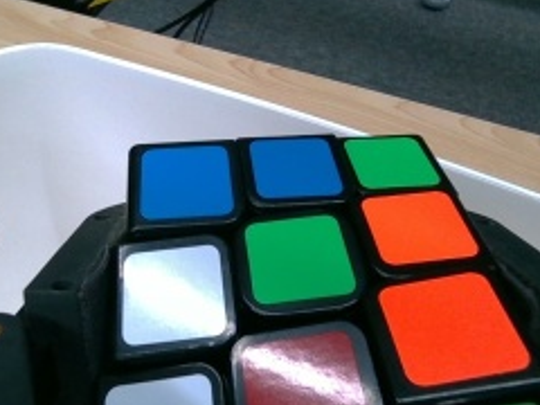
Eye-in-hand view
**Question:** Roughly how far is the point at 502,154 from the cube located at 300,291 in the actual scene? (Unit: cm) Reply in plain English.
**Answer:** Somewhere around 27.9 cm.

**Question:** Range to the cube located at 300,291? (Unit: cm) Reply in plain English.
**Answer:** Maybe 7.6 cm.

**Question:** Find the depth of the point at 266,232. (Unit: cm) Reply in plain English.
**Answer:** It's about 8.4 cm away.

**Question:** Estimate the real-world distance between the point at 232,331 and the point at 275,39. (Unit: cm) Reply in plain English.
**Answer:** Estimated: 132.0 cm.

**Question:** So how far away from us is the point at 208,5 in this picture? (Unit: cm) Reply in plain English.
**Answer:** About 138.3 cm from the camera.

